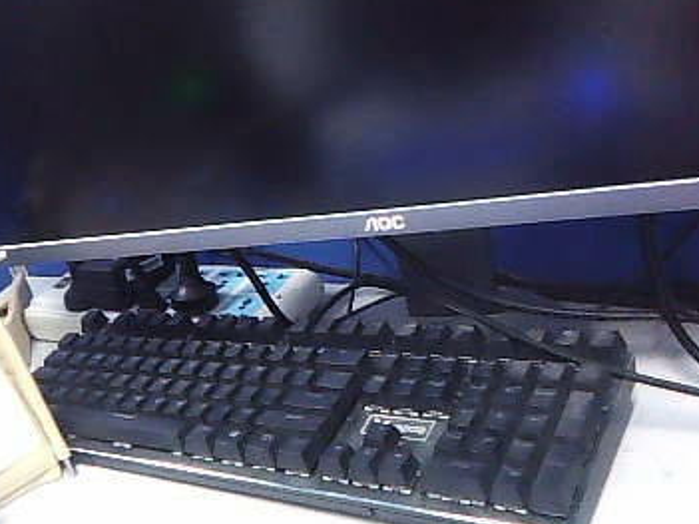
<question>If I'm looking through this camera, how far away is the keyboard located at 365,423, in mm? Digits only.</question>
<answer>527</answer>
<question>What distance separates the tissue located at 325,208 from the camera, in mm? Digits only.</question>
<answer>Not in this picture</answer>
